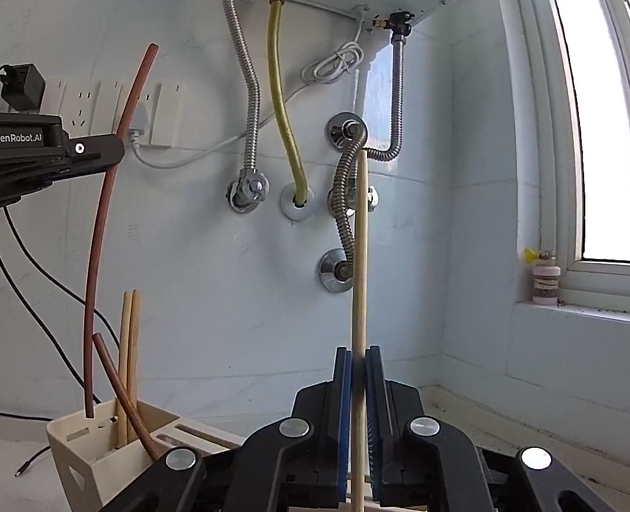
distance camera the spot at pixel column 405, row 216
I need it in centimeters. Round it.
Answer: approx. 57 centimeters
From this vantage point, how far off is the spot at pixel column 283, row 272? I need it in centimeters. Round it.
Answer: approx. 50 centimeters
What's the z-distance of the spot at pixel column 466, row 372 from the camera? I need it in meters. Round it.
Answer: approx. 0.55 meters
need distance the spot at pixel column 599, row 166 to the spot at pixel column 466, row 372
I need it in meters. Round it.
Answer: approx. 0.41 meters
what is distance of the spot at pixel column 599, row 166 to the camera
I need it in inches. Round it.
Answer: approx. 17 inches
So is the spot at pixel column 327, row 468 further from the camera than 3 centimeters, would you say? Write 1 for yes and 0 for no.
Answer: 1
